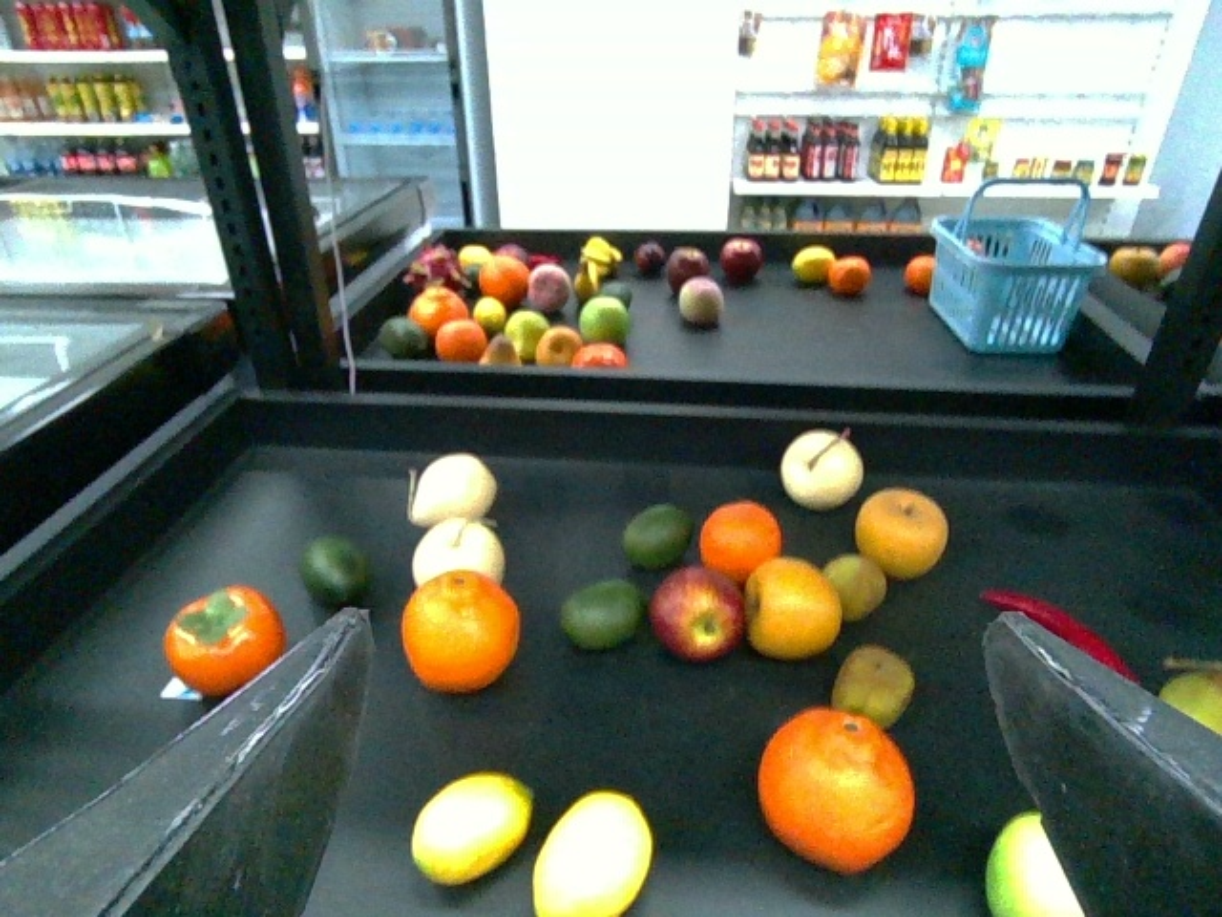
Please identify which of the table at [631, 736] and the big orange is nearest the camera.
the big orange
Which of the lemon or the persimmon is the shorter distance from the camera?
the lemon
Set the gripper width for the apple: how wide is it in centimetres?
~8.0 centimeters
